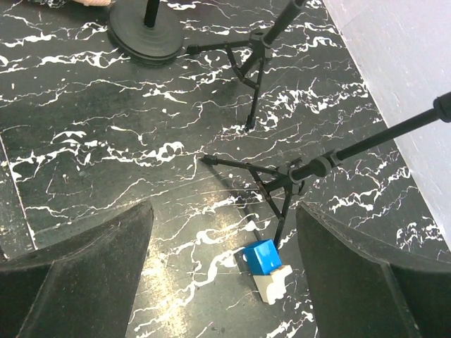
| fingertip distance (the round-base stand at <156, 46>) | 351 millimeters. |
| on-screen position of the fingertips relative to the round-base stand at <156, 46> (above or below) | Below. |
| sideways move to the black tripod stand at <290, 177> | 84 millimeters to the right. |
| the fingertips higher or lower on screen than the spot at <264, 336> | Higher. |
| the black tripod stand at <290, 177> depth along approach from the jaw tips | 141 millimeters. |
